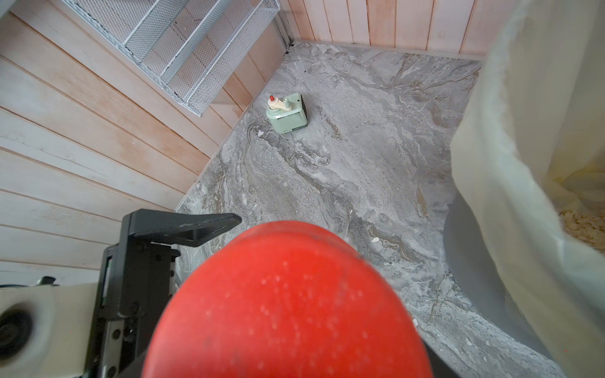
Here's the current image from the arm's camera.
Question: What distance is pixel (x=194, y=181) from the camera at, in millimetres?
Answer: Maybe 702 mm.

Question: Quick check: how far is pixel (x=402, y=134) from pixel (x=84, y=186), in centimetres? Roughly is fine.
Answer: roughly 73 cm

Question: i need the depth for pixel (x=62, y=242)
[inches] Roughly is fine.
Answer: 21 in, roughly.

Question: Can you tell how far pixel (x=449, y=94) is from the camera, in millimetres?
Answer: Roughly 399 mm from the viewpoint.

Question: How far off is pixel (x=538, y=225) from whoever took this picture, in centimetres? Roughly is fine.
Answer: Depth: 8 cm.

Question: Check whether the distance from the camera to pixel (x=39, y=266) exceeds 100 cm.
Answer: no

